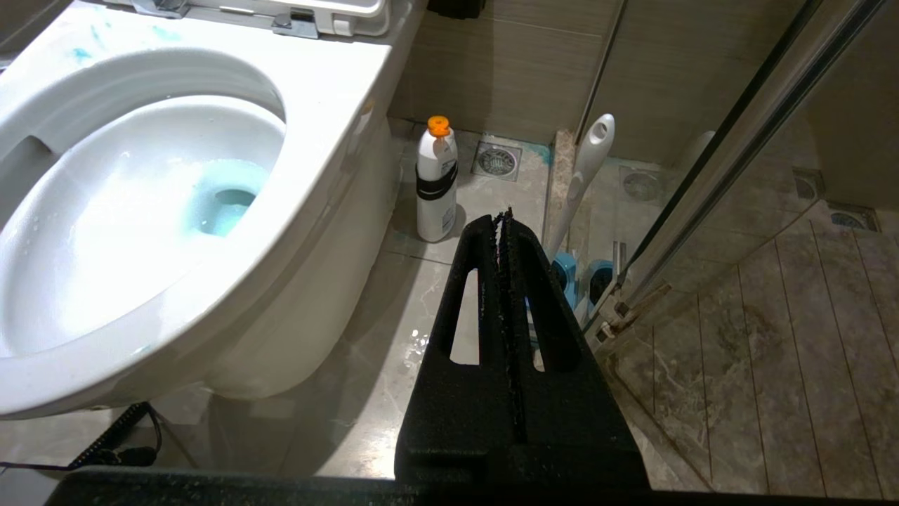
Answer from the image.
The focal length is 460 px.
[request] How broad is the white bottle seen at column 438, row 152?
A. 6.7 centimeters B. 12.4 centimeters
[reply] A
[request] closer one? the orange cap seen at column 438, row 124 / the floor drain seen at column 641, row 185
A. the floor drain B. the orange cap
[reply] B
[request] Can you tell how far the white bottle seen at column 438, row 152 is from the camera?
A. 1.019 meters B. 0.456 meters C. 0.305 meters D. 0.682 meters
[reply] D
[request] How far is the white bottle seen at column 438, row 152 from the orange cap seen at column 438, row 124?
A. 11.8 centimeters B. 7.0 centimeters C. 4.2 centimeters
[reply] C
